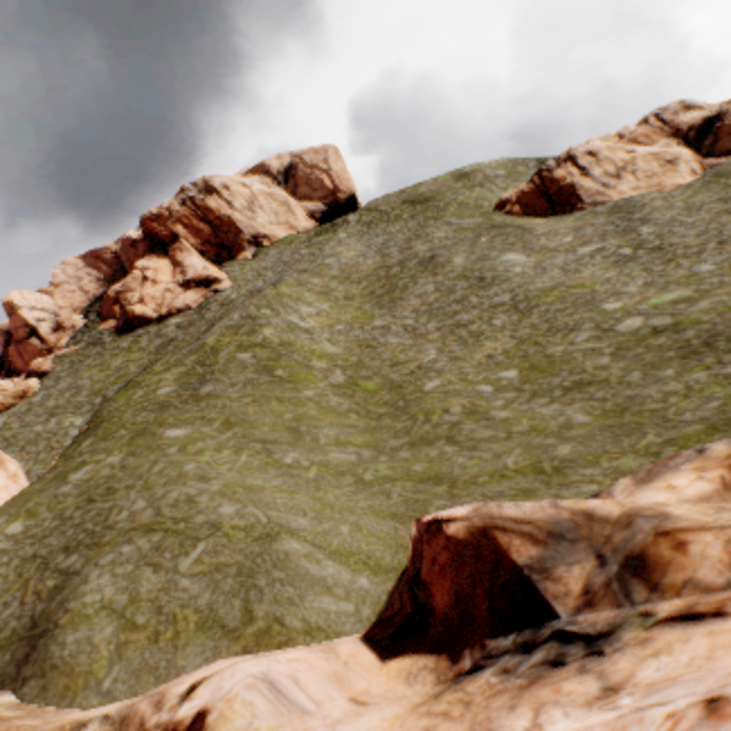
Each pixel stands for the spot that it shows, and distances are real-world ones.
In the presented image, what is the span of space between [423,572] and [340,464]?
11.8m

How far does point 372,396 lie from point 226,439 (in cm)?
823

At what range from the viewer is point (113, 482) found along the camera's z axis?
83.5 feet

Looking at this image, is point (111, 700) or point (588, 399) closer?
point (111, 700)

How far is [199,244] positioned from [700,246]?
5475 cm

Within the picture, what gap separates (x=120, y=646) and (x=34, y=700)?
79.5 inches

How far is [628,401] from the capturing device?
25.4 m

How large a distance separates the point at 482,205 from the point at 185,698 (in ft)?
216

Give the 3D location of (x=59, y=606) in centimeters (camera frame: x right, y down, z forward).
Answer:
(-807, 636, 1831)

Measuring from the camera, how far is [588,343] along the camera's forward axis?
32.1m

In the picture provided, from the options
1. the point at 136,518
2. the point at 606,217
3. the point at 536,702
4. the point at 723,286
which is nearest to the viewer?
the point at 536,702

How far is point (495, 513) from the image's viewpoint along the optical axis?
1382cm

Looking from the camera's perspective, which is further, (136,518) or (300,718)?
(136,518)

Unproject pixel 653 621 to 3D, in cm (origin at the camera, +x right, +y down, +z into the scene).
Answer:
(393, 354, 996)

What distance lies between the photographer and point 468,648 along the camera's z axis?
40.5ft

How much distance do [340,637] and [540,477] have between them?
910cm

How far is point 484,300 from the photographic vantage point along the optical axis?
4271 centimetres

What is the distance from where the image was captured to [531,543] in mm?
12801

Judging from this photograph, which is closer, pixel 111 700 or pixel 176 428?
pixel 111 700

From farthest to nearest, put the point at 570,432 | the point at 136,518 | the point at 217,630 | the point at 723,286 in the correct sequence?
the point at 723,286, the point at 570,432, the point at 136,518, the point at 217,630

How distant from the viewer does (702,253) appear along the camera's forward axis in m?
37.7

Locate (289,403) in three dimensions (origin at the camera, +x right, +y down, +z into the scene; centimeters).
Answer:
(-350, 179, 3223)

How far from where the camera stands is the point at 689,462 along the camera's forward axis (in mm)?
14823
